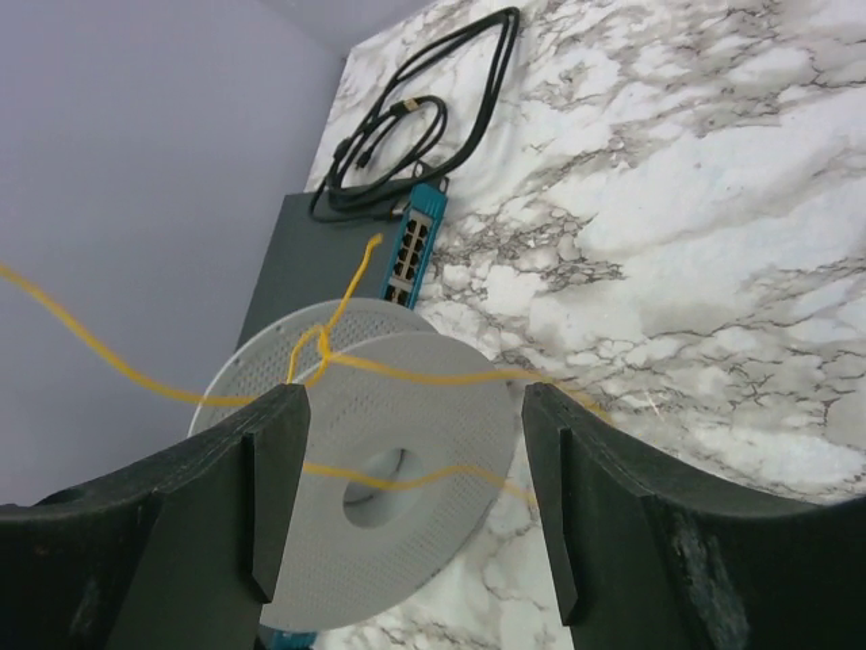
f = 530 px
If a visual-servo error is the white perforated spool near column 257, row 366's pixel position minus the marble near column 651, row 244's, does the x part of that error point right or left?
[A] right
[B] left
[B]
In a sideways sweep starting at the far right edge of the camera view, does the gripper line up with the marble near column 651, row 244 before or after its current spot?
[A] before
[B] after
[A]
